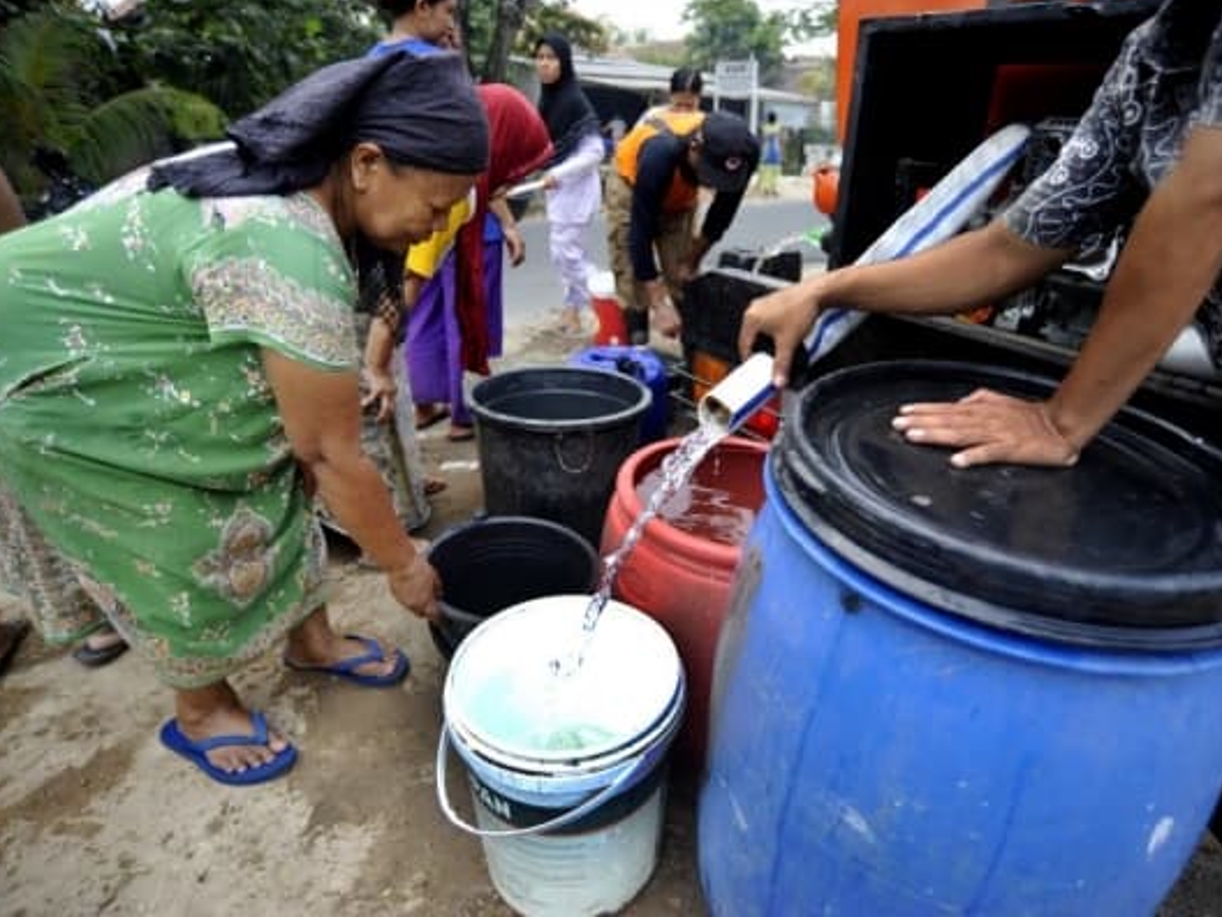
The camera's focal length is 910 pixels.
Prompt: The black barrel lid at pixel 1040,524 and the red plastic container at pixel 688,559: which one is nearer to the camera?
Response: the black barrel lid

